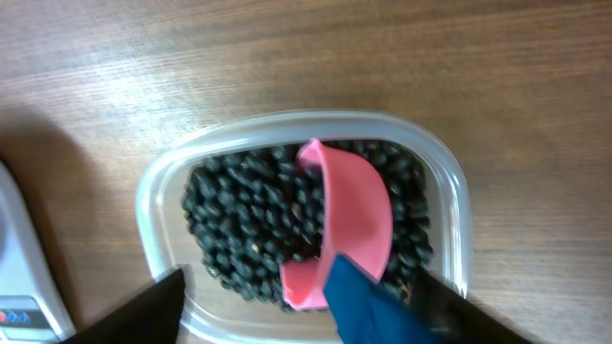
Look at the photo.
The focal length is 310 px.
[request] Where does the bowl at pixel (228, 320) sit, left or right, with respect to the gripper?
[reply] Left.
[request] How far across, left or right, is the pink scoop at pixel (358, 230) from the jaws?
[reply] Right 2.4 cm.
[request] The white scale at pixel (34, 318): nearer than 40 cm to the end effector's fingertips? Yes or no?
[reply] Yes.
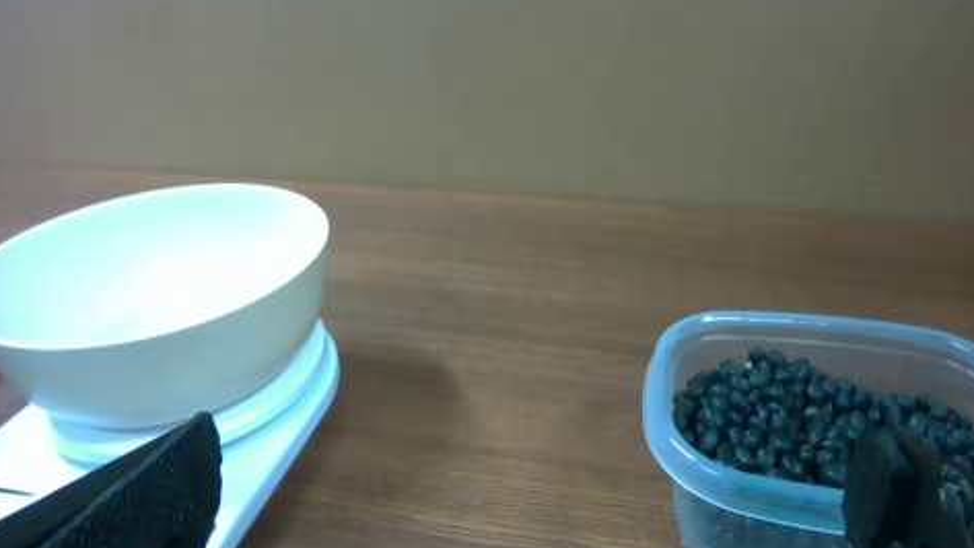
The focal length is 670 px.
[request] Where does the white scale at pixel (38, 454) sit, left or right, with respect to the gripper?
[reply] Left.
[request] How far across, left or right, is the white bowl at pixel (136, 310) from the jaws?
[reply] Left 24.0 cm.
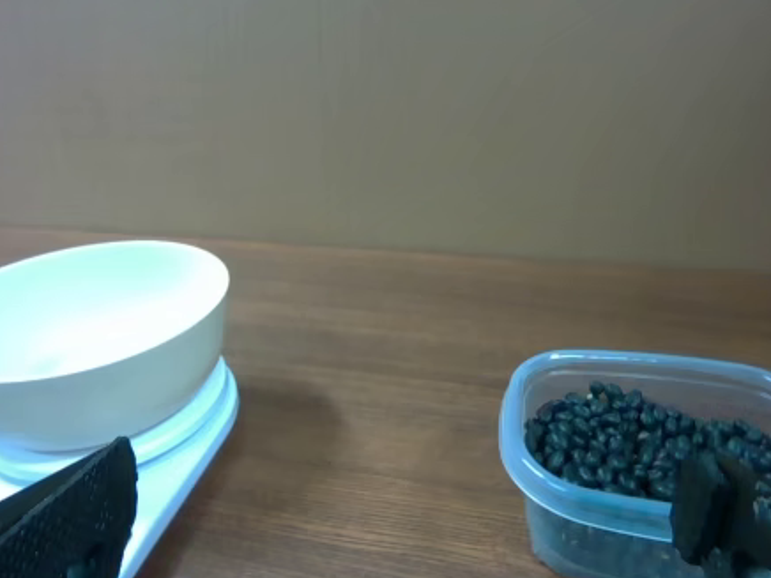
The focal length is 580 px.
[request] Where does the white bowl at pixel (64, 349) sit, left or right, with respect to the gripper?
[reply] Left.
